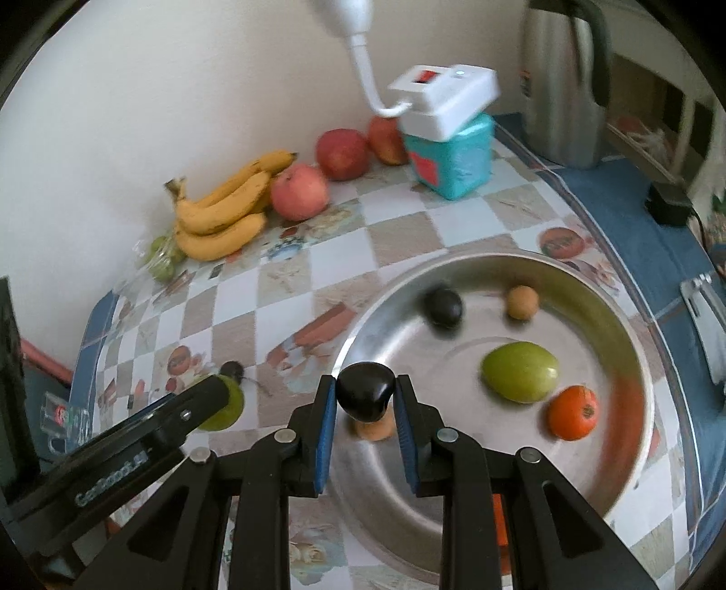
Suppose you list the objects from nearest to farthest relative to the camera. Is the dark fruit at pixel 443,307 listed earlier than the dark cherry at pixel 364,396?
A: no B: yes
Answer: A
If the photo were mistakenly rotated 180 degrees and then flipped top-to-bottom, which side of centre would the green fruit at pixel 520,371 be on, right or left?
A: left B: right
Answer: A
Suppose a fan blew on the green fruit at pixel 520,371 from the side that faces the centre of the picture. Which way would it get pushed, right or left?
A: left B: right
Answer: B
